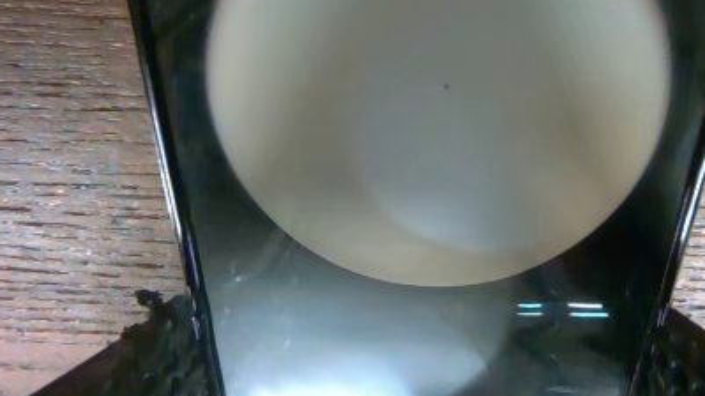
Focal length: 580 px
distance, fingertips to the phone - 0.047 metres
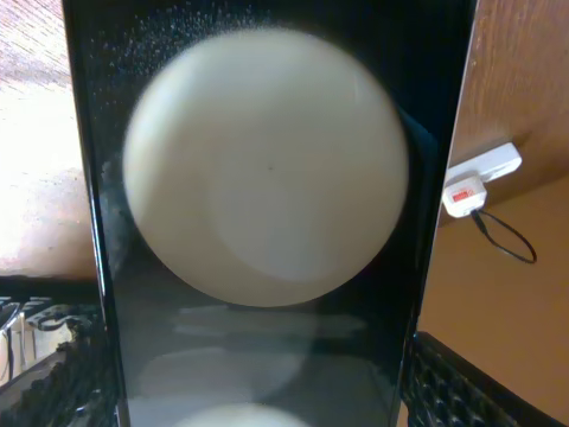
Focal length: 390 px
distance, fingertips to the phone - 0.037 metres
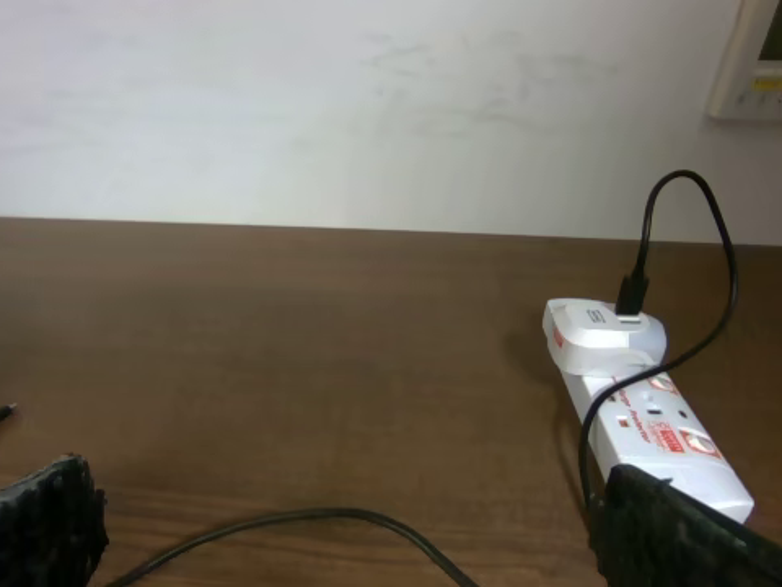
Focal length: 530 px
distance, fingertips to the socket at (650, 414) - 0.291 metres
